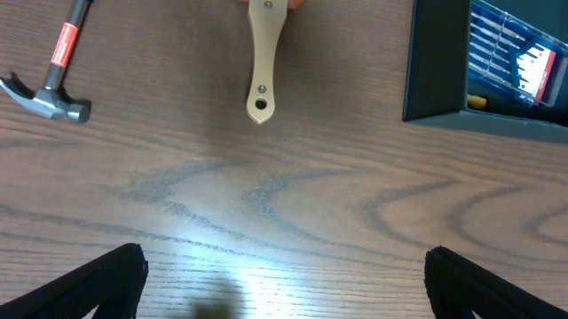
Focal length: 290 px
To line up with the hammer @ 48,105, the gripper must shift left.
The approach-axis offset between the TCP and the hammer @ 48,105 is 15 cm.
